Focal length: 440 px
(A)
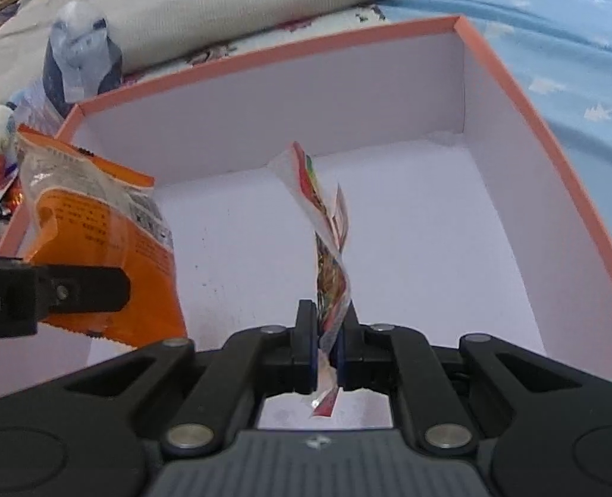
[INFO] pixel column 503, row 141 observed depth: 26.4 centimetres
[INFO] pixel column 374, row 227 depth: 33.5 centimetres
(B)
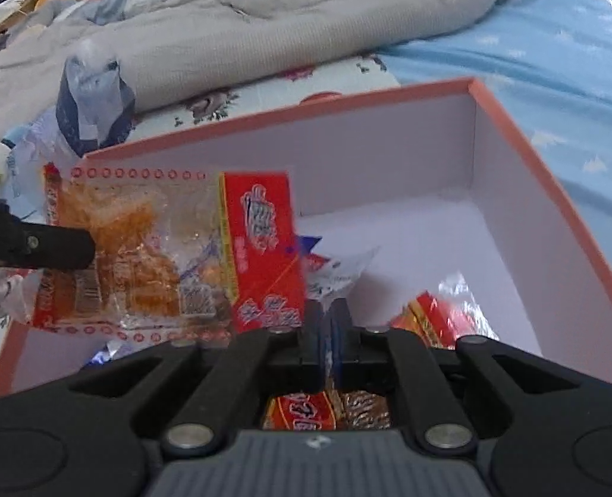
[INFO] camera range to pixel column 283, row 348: 10.1 centimetres
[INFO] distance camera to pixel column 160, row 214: 19.9 centimetres
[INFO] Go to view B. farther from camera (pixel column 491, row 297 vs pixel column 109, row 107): pixel column 109, row 107
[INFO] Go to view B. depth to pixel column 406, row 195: 39.3 centimetres
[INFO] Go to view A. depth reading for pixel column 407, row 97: 34.2 centimetres
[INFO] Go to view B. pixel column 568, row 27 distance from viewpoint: 56.7 centimetres
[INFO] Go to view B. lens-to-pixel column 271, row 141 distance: 34.4 centimetres
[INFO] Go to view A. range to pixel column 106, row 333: 17.1 centimetres
